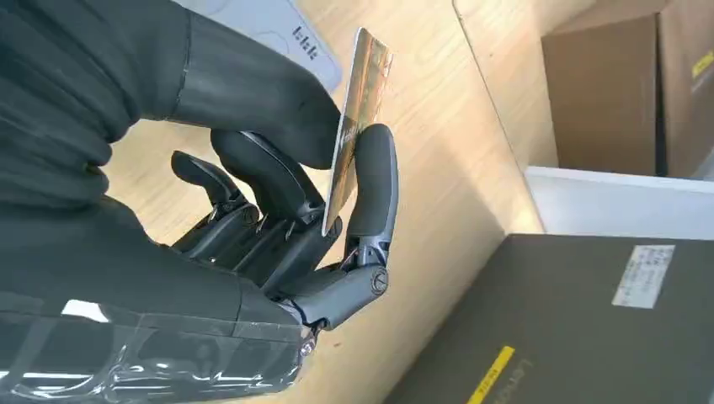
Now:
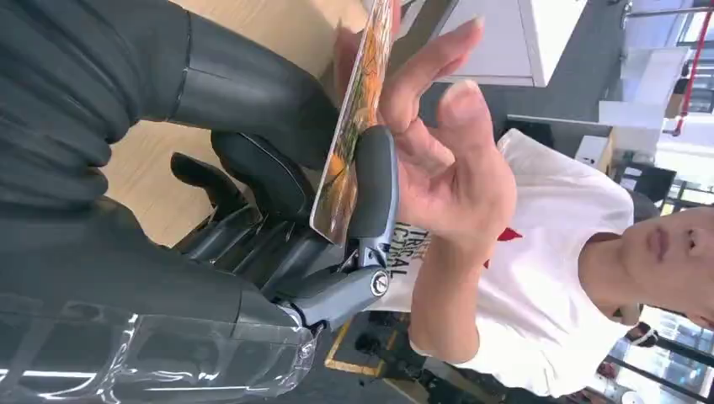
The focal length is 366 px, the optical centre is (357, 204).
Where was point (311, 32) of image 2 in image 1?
[474, 225]
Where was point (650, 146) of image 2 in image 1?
out of view
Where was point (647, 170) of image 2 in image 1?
out of view
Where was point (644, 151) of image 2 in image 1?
out of view
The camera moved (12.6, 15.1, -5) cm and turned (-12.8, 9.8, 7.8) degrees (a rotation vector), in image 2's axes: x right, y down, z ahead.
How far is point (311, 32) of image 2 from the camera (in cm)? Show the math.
Same point in image 1: (474, 225)
Lens distortion: small
Without the rotation = (474, 225) rotated by (12.8, -9.8, -7.8) degrees = (405, 132)
Disparity in y = 132 - 32 = 100 px
Pixels from centre = 132 - 204 = -72 px
Depth = (focal length * move down - pixels from centre * move ahead) / disparity = (366 * 15.1 - (-72) * (-5)) / 100 = (5526.6 - 360) / 100 = 5166.6 / 100 = 51.7 cm
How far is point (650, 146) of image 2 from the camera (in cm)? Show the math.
Same point in image 1: out of view, so can't triangulate
Depth ~ 197.0 cm
